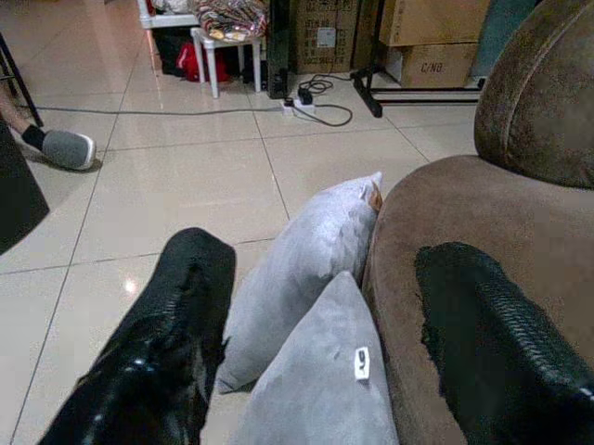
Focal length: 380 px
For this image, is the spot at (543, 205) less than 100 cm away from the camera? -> yes
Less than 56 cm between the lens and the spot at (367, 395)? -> yes
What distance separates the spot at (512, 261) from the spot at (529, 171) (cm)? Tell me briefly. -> Straight line: 24.9 cm.
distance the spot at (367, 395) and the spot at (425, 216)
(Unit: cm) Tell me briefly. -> Roughly 24.2 cm in a straight line.
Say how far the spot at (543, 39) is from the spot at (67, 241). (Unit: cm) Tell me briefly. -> Straight line: 110.8 cm.
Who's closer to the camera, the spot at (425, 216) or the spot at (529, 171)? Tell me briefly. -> the spot at (425, 216)
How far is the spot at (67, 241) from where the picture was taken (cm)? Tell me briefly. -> 100.0 cm, roughly.
